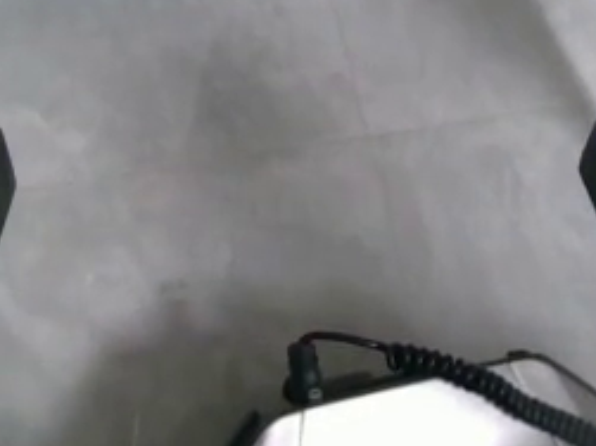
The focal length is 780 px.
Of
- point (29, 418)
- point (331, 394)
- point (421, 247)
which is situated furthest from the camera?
point (421, 247)

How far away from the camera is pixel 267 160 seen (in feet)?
2.909

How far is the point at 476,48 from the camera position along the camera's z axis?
3.238 feet

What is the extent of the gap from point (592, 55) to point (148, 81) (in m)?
0.578

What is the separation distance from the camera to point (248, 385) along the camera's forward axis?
0.828 metres

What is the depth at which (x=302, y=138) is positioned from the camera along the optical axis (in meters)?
0.903

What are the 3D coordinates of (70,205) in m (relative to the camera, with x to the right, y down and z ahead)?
(-0.246, -0.019, 0.821)

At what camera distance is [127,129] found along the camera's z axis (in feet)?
2.800

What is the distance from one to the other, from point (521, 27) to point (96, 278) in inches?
24.52

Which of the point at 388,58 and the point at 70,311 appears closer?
the point at 70,311

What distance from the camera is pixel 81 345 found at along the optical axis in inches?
31.25

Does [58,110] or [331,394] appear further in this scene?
[58,110]

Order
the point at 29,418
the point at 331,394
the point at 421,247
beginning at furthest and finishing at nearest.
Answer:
1. the point at 421,247
2. the point at 29,418
3. the point at 331,394

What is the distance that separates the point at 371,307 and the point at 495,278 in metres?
0.156

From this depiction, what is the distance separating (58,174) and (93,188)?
0.041 metres

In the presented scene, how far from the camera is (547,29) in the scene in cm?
102.1

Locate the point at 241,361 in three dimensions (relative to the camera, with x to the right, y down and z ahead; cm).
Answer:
(-6.2, 14.7, 83.1)

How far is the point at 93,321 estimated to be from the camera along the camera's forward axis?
801 mm

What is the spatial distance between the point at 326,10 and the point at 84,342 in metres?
0.486

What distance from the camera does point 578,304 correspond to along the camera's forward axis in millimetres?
944

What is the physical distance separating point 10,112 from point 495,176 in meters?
0.567

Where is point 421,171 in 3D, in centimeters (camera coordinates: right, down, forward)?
(14.4, -6.1, 92.9)
